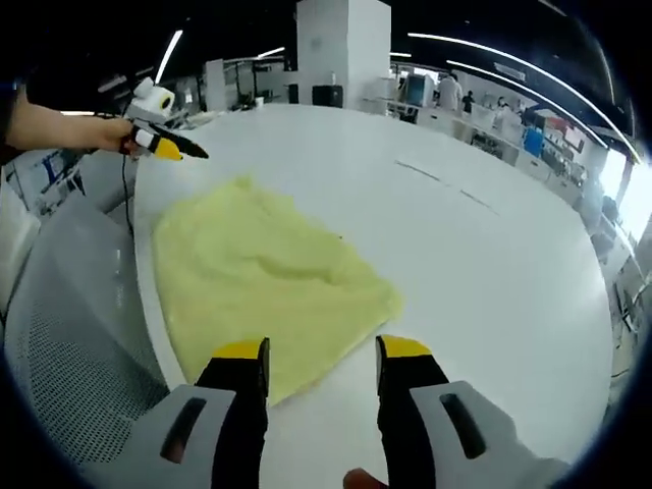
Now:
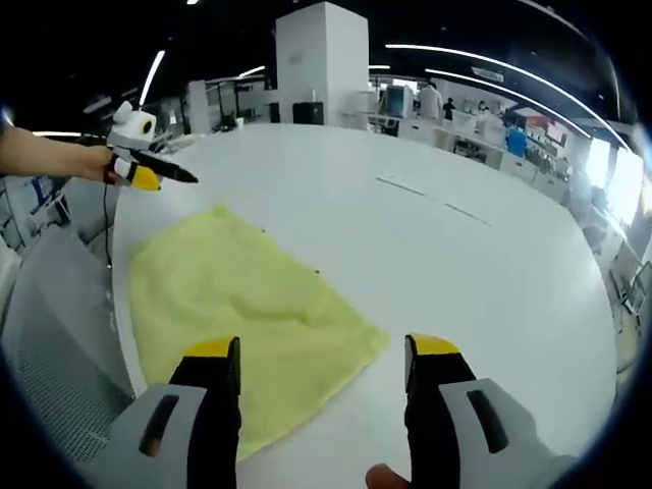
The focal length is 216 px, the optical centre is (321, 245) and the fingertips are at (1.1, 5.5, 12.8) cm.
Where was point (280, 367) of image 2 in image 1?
[305, 320]
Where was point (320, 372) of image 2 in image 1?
[342, 325]
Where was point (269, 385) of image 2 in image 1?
[294, 336]
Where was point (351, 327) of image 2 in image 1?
[371, 287]
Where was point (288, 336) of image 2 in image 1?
[312, 293]
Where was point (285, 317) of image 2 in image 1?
[310, 275]
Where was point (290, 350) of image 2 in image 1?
[315, 305]
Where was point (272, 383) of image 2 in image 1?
[297, 334]
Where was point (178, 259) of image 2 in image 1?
[203, 224]
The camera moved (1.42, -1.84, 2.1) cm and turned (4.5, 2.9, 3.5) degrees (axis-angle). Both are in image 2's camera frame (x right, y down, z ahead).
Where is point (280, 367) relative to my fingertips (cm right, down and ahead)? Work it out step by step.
Same point in image 1: (305, 320)
Lens distortion: too large to triangulate
Depth by eye ≈ 15.4 cm
Right of the camera ≈ -3.3 cm
Down from the camera ≈ 9.9 cm
From the fingertips = (right, down, depth) - fingertips = (-3.3, 9.9, 15.4) - (1.1, 5.5, 12.8) = (-4.4, 4.4, 2.6) cm
If I closed now, would that point be between the fingertips? no
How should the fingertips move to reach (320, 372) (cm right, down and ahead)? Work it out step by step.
Same point in image 1: (342, 325)
Lens distortion: too large to triangulate
Depth by eye ≈ 15.0 cm
Right of the camera ≈ -0.1 cm
Down from the camera ≈ 10.0 cm
From the fingertips = (right, down, depth) - fingertips = (-0.1, 10.0, 15.0) - (1.1, 5.5, 12.8) = (-1.2, 4.5, 2.2) cm
If I closed now, would that point be between the fingertips? no
